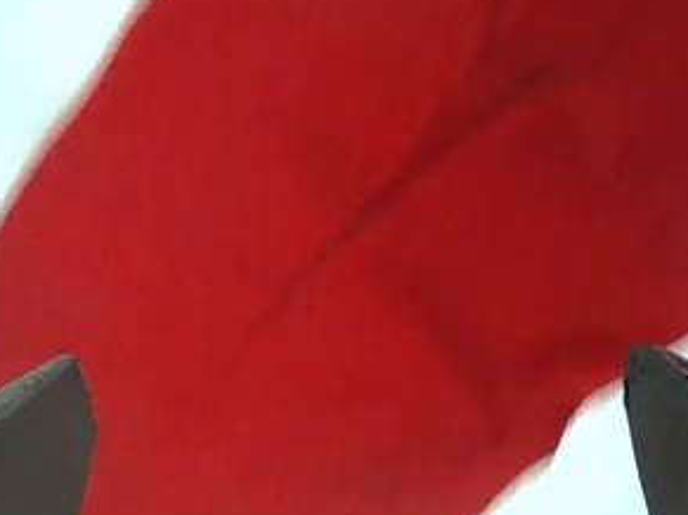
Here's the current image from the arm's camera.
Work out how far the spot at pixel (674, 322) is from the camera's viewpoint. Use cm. 29.9
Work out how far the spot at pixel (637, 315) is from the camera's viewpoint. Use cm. 30.2
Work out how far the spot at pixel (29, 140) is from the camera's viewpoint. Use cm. 36.6
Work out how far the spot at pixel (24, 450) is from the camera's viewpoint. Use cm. 12.0
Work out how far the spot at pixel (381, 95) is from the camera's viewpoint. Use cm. 31.3
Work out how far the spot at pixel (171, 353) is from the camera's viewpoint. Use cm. 36.4
